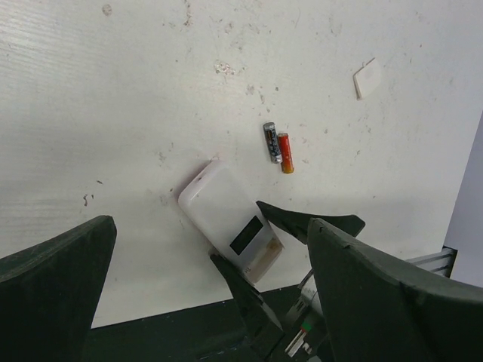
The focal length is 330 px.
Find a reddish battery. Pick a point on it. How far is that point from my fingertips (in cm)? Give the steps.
Where the fingertips would meet: at (210, 222), depth ~ 14.9 cm
Reddish battery: at (282, 137), depth ~ 32.6 cm
Ahead = object depth - fingertip depth = 32.6 - 14.9 = 17.7 cm
Right of the fingertips ~ 6.6 cm
Down from the fingertips ~ -6.4 cm
Distance = sqrt(ahead**2 + right**2 + down**2) = sqrt(17.7**2 + 6.6**2 + (-6.4)**2) = 19.9 cm
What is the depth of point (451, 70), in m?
0.525
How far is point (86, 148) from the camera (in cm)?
22.8
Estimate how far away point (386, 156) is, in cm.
46.8
